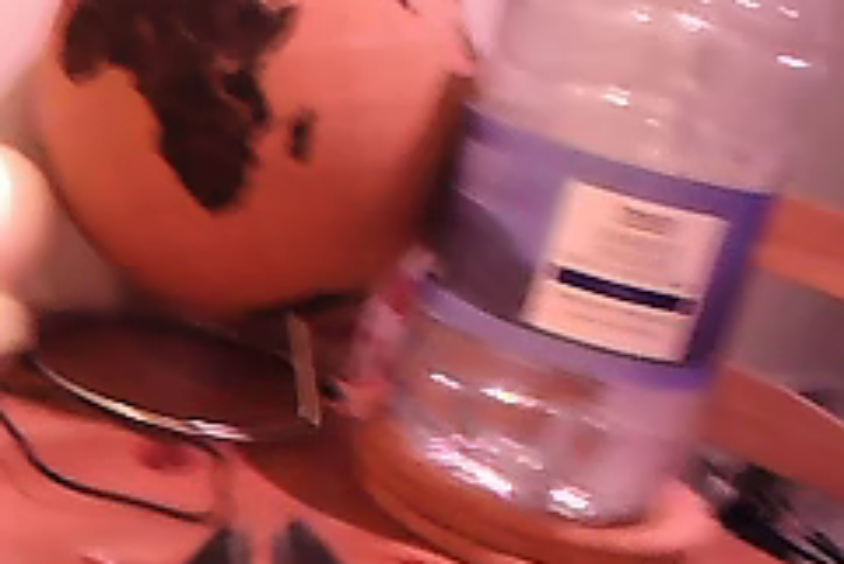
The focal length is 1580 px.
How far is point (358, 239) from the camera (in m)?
0.802
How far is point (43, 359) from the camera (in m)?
0.880
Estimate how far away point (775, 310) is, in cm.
161.8
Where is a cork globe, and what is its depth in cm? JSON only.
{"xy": [257, 68], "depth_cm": 76.3}
